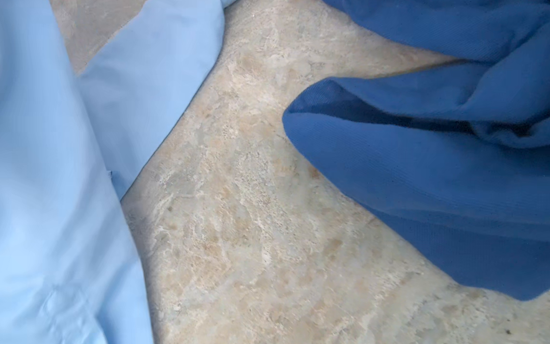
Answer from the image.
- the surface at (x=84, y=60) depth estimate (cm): 38.0
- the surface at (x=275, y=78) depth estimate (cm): 32.4
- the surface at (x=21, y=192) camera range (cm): 20.1
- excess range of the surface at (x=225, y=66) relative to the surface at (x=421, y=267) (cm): 9.1
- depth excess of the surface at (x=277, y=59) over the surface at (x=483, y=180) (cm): 12.8
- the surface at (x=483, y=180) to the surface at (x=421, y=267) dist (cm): 7.4
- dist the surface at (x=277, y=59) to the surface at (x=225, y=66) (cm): 5.3
